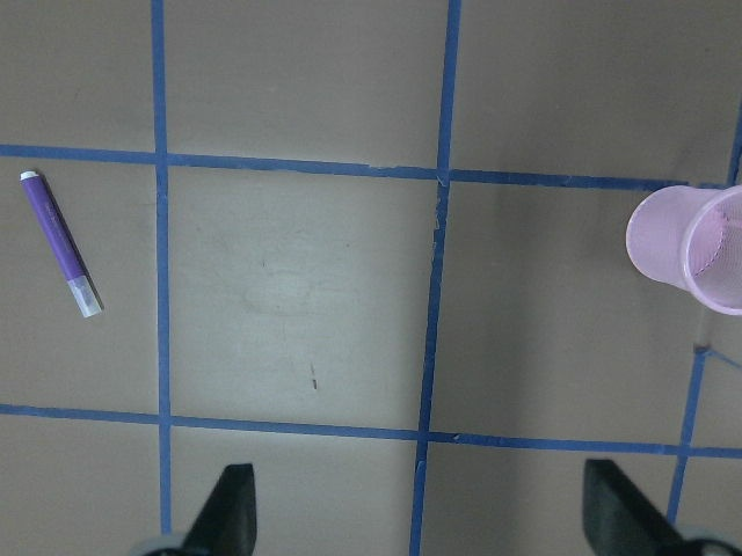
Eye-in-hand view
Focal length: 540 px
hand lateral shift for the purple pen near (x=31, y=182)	left by 12.0 inches
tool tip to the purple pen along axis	12.0 inches
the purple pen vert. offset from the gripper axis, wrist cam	up by 4.2 inches
